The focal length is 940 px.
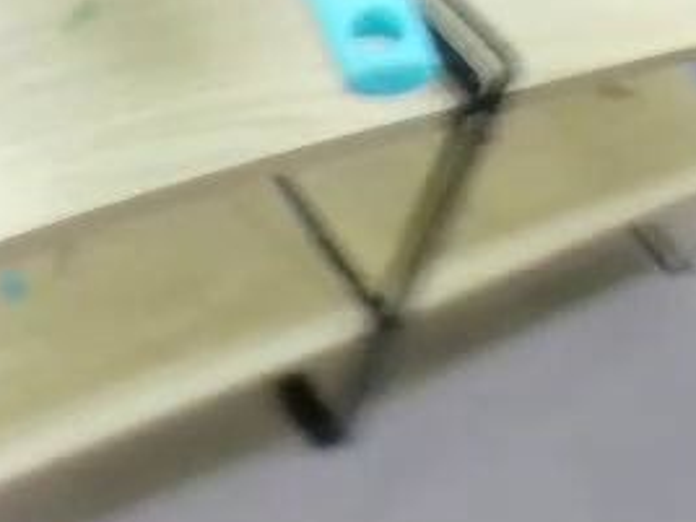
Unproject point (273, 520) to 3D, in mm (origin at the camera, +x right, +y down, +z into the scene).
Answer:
(-52, 178, 634)

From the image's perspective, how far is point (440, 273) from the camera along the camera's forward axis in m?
0.591

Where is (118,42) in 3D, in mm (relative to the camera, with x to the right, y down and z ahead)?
(-100, -97, 400)

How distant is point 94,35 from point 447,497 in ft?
1.407

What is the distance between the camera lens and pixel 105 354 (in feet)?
1.674

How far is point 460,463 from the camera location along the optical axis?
2.277ft

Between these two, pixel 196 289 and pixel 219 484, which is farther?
pixel 219 484

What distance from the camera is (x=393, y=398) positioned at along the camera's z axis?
71.6 centimetres

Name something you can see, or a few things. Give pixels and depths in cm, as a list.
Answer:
- shelves (74, 84): 37.9 cm

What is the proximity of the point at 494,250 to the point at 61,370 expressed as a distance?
28.5 centimetres

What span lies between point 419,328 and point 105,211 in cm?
45.1

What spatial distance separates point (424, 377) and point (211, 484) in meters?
0.192

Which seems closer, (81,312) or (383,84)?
(383,84)

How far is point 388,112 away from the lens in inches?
15.92

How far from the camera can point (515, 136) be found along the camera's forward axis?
0.689 meters

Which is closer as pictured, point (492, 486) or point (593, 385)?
point (492, 486)

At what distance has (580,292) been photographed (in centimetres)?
82.4

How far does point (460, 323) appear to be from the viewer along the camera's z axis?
77.4 centimetres
